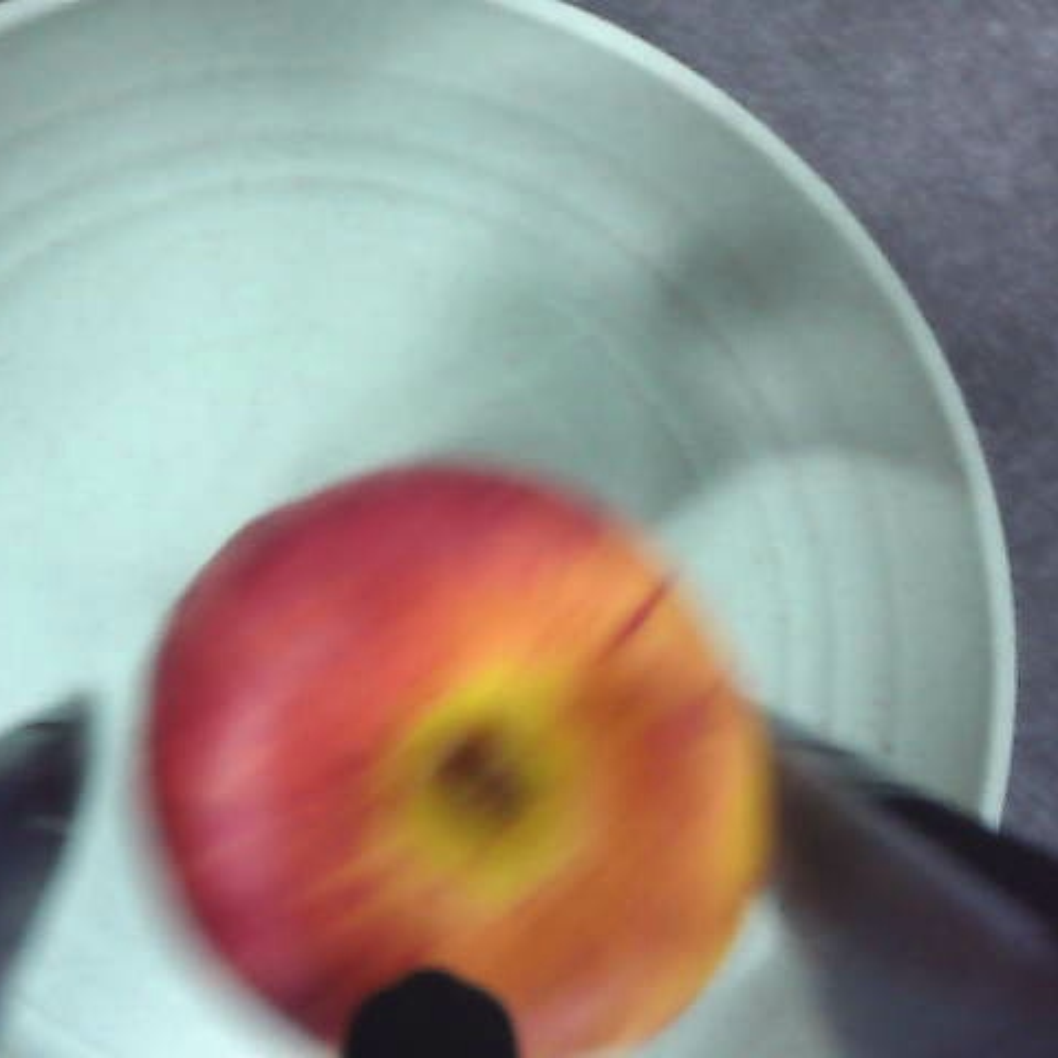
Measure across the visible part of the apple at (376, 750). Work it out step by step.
Real span ≈ 6.2 cm
Edges: (149, 731), (769, 784)
Apparent span = sqrt((769 - 149)^2 + (784 - 731)^2) = 622 px
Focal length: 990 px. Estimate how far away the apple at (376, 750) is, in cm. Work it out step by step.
Depth = focal length * real span / apparent span = 990 * 6.2 / 622 = 9.9 cm
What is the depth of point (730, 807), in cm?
9.6
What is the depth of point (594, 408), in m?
0.163
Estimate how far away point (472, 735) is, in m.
0.093
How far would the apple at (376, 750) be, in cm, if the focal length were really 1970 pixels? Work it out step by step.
Depth = focal length * real span / apparent span = 1970 * 6.2 / 622 = 19.6 cm
